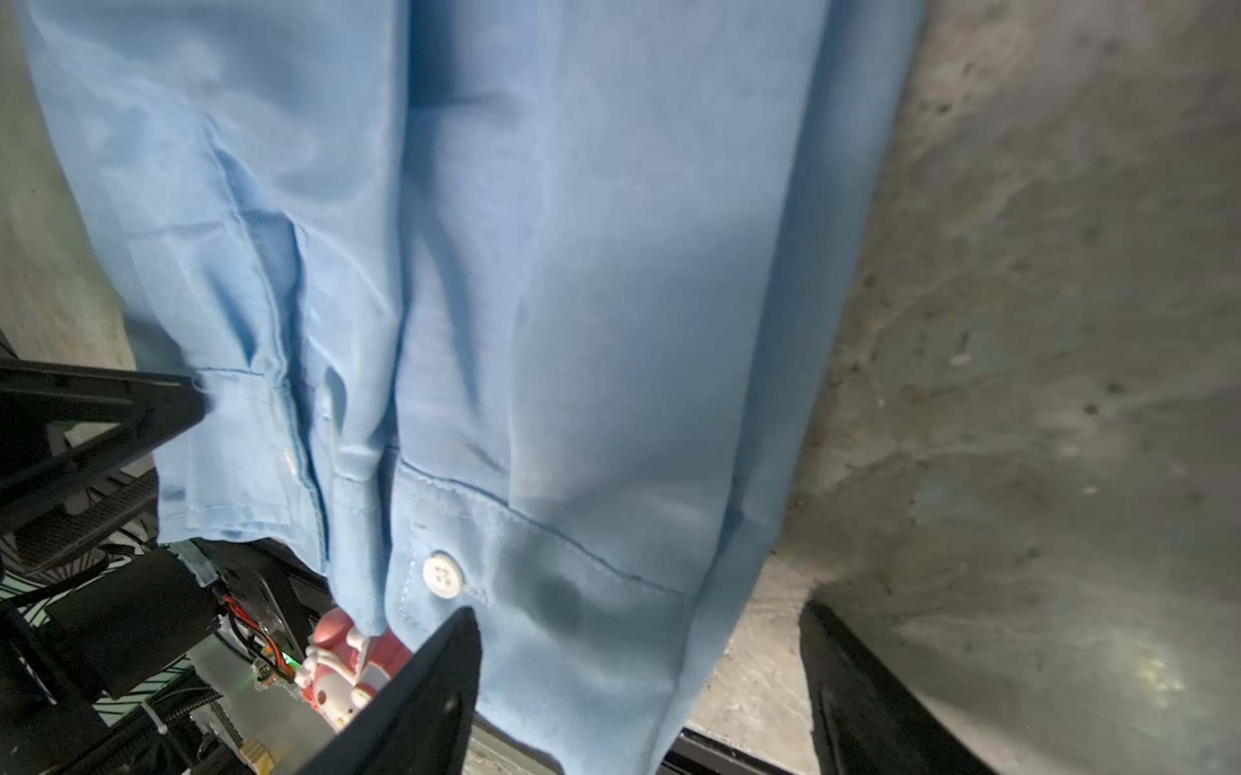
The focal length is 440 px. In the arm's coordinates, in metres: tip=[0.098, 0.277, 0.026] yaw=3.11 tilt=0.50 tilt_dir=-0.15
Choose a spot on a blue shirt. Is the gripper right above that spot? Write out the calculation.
Blue shirt: at (537, 268)
Where the gripper would land: (632, 630)
Error right in the picture ≈ -0.017 m
Error up in the picture ≈ 0.071 m
Picture right, in the arm's axes = (cos(yaw), sin(yaw)) = (cos(3.11), sin(3.11)) = (-1.000, 0.032)
Picture up, in the arm's axes = (-sin(yaw), cos(yaw)) = (-0.032, -1.000)
Move = error right × picture right + error up × picture up = -0.017 × (-1.000, 0.032) + 0.071 × (-0.032, -1.000) = (0.015, -0.072) m
Goal = tip + move = (0.098, 0.277) + (0.015, -0.072) = (0.113, 0.205) m
Length of the move = √(0.015² + (-0.072)²) = 0.074 m
Lined up (within 0.02 m)? 0.074 ≥ 0.02, so no
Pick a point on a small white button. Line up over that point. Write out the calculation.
Small white button: at (443, 573)
Where the gripper would land: (632, 630)
Error right in the picture ≈ -0.054 m
Error up in the picture ≈ -0.006 m (as if seen from straight overhead; perspective puts the point's pixel above the landing spot)
Picture right, in the arm's axes = (cos(yaw), sin(yaw)) = (cos(3.11), sin(3.11)) = (-1.000, 0.032)
Picture up, in the arm's axes = (-sin(yaw), cos(yaw)) = (-0.032, -1.000)
Move = error right × picture right + error up × picture up = -0.054 × (-1.000, 0.032) + (-0.006) × (-0.032, -1.000) = (0.054, 0.004) m
Goal = tip + move = (0.098, 0.277) + (0.054, 0.004) = (0.152, 0.281) m
Length of the move = √(0.054² + 0.004²) = 0.054 m
Lined up already (within 0.02 m)? 0.054 ≥ 0.02, so no
